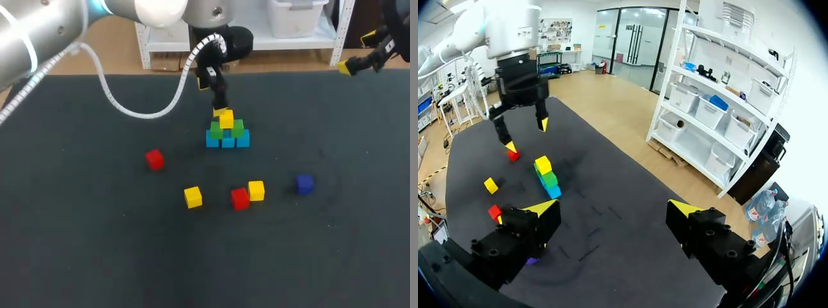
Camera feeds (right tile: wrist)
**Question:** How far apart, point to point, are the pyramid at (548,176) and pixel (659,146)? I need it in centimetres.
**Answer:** 154.9

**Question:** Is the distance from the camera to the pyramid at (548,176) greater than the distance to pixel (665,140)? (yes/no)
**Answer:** No

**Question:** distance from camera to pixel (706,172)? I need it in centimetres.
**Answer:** 137.5

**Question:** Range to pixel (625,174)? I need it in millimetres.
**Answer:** 455

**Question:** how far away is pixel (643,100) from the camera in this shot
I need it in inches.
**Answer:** 110.5

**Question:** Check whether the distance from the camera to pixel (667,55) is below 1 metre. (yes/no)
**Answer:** No

